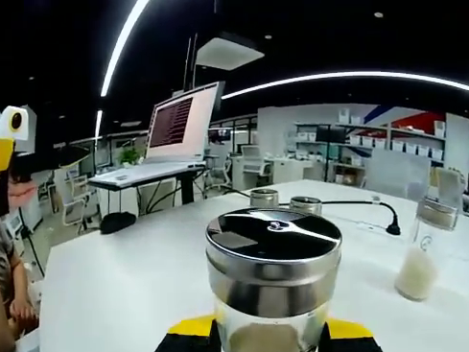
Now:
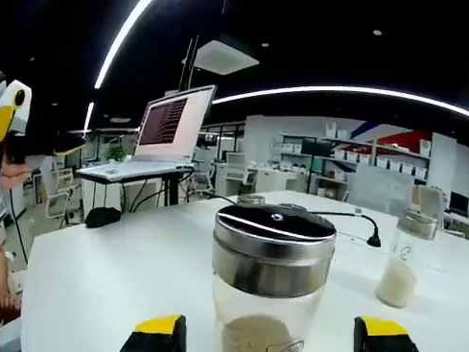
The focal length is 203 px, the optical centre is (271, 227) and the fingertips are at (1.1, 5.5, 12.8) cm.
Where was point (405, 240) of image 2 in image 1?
[425, 229]
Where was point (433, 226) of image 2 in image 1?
[452, 216]
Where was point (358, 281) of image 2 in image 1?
[377, 273]
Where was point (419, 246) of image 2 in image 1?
[439, 235]
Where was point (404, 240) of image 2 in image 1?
[424, 229]
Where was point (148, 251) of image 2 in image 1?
[163, 254]
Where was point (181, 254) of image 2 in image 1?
[197, 255]
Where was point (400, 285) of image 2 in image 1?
[420, 277]
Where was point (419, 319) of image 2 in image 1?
[439, 313]
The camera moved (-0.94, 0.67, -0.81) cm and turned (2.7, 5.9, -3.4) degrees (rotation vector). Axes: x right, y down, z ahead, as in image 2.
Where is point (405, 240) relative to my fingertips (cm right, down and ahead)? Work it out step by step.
In image 1: (425, 229)
Lens distortion: too large to triangulate
Depth ~ 20.5 cm
Right of the camera ~ 16.1 cm
Down from the camera ~ 1.5 cm
Offset = (right, down, depth) - fingertips = (16.1, 1.5, 20.5) - (1.1, 5.5, 12.8) = (15.0, -4.0, 7.7) cm
Between the fingers? no
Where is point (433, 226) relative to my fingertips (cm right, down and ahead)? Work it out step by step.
In image 1: (452, 216)
Lens distortion: too large to triangulate
Depth ~ 18.3 cm
Right of the camera ~ 19.0 cm
Down from the camera ~ -0.1 cm
Offset = (right, down, depth) - fingertips = (19.0, -0.1, 18.3) - (1.1, 5.5, 12.8) = (17.9, -5.6, 5.5) cm
Between the fingers? no
